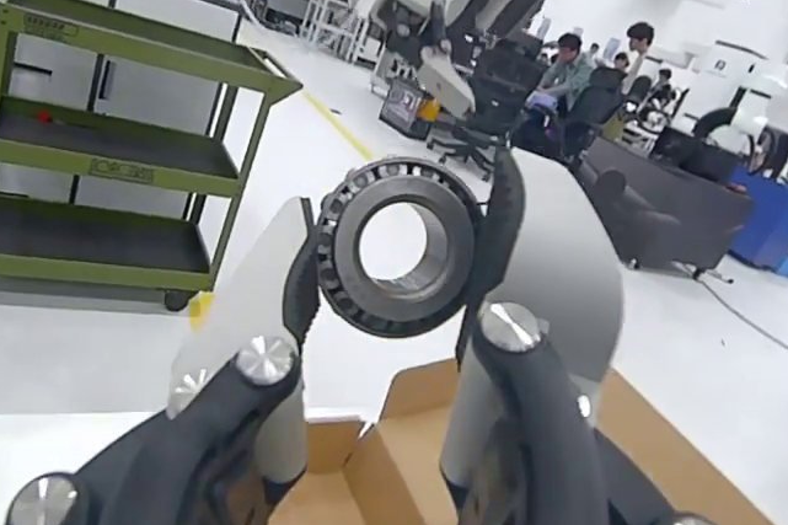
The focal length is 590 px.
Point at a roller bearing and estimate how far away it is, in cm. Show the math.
Pixel: (412, 307)
Edges: (377, 334), (411, 158)
Size in pixels = √((411 − 377)² + (334 − 158)²) = 179 px
True size ≈ 4.0 cm
Depth = focal length × true size / size in pixels = 590 × 4.0 / 179 = 13.2 cm
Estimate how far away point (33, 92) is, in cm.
156.5
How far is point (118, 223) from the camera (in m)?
1.714
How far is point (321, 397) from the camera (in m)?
1.505
